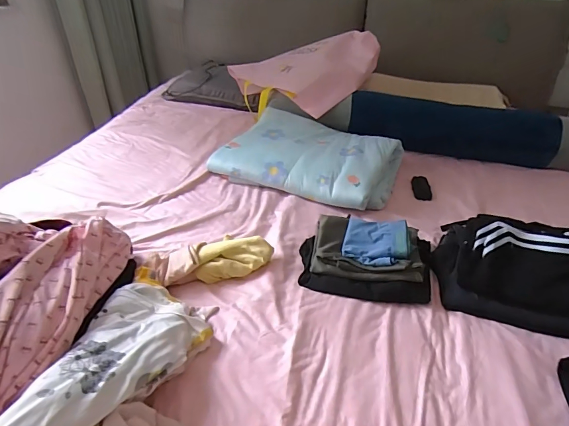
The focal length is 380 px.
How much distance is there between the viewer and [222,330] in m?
0.702

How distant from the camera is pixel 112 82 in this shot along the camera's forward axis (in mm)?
1891

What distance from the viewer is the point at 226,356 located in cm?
65.9

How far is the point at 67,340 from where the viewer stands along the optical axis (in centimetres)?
58.6

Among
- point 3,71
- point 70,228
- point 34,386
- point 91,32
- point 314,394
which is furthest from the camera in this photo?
point 91,32

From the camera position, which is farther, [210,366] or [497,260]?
[497,260]

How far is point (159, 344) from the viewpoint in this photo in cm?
59.5

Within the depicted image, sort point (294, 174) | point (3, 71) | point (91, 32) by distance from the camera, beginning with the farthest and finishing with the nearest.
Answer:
point (91, 32) > point (3, 71) > point (294, 174)

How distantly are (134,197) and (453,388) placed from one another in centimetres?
90.7

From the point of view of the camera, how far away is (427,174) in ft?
3.925

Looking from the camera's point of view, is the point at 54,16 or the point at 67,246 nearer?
the point at 67,246

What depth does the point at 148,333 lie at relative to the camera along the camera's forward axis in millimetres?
614

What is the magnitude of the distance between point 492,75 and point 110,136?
1.712m

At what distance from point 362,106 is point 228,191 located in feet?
1.865

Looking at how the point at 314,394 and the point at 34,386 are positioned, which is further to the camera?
the point at 314,394

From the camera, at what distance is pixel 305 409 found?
0.584m

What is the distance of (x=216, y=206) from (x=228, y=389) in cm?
52.4

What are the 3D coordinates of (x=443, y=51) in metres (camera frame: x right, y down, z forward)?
(0.772, -0.782, 1.769)

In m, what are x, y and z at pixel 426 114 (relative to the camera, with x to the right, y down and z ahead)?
(0.509, -0.353, 1.306)

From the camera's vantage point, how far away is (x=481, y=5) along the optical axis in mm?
1594

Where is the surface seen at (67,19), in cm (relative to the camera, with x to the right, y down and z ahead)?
(-92.0, -82.4, 167.0)

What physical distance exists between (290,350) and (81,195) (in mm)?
733

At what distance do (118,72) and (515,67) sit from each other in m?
1.911
